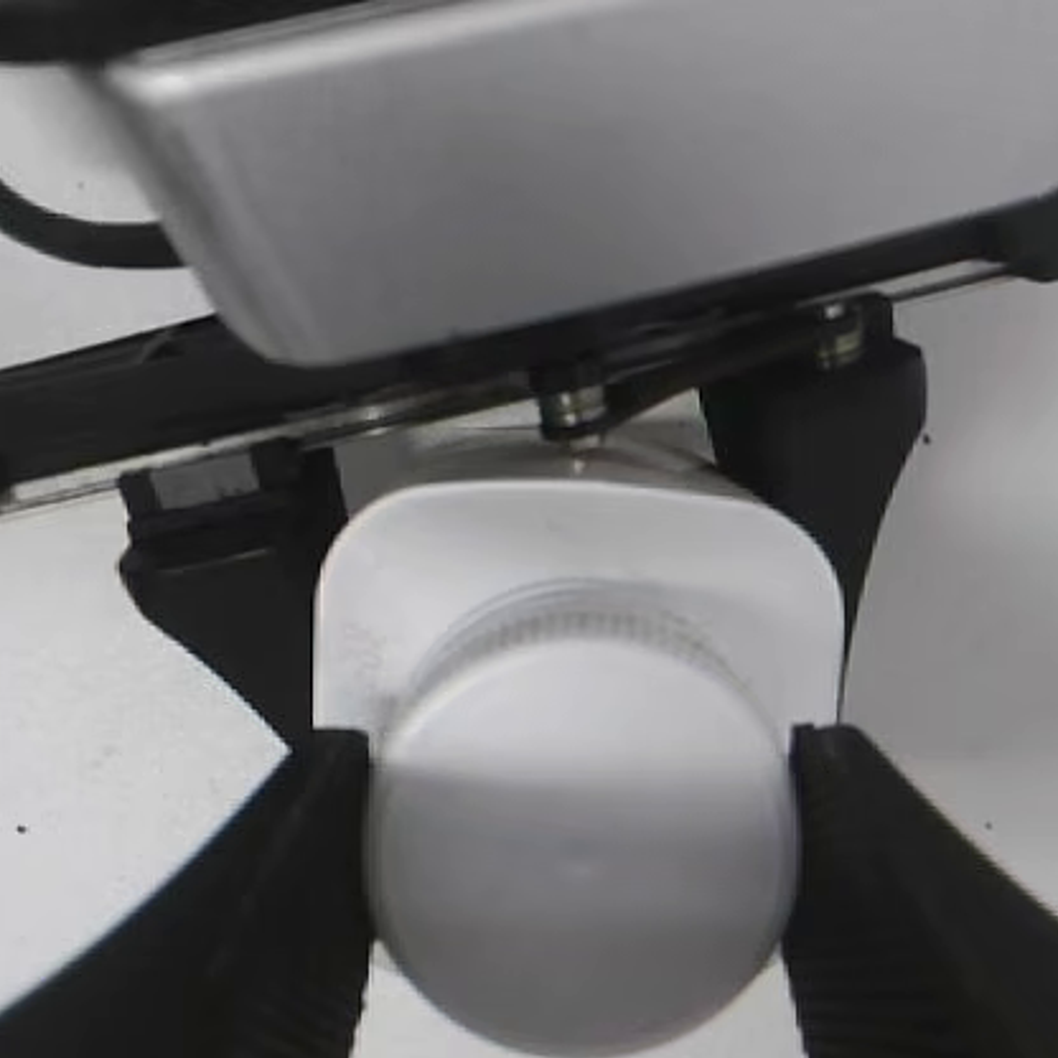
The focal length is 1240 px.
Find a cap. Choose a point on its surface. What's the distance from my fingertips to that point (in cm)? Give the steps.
Where the fingertips would meet: pixel (583, 824), depth ~ 12.1 cm
Cap: pixel (576, 863), depth ~ 10.4 cm
Forward = object depth - fingertip depth = 10.4 - 12.1 = -1.7 cm
Right of the fingertips ~ 0.0 cm
Down from the fingertips ~ 0.0 cm
Distance = sqrt(forward**2 + right**2 + down**2) = sqrt((-1.7)**2 + 0.0**2 + 0.0**2) = 1.7 cm
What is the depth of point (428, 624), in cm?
12.8
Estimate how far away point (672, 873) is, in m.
0.105
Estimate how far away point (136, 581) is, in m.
0.152
